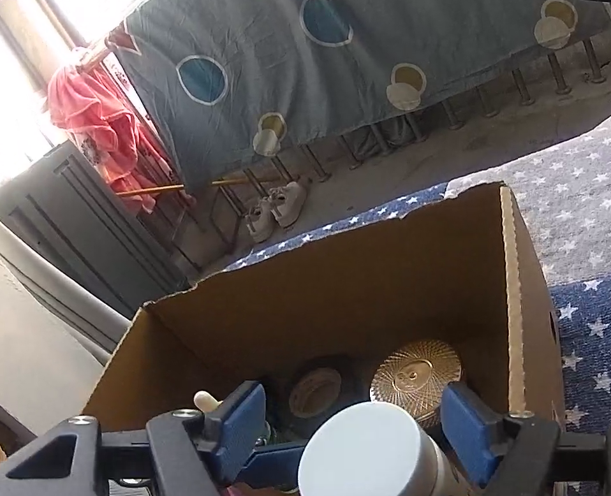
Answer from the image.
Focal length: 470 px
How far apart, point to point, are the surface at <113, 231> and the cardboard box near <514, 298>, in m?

~1.547 metres

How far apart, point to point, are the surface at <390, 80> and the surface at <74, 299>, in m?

~1.323 metres

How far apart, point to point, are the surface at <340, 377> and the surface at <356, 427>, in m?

~0.177 metres

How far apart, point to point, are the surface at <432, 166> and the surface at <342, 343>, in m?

~1.448 metres

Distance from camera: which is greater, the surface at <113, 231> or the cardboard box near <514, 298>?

the surface at <113, 231>

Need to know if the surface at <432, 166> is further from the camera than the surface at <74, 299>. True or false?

true

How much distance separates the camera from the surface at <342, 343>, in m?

~0.356 metres

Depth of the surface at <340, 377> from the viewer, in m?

~0.350 metres

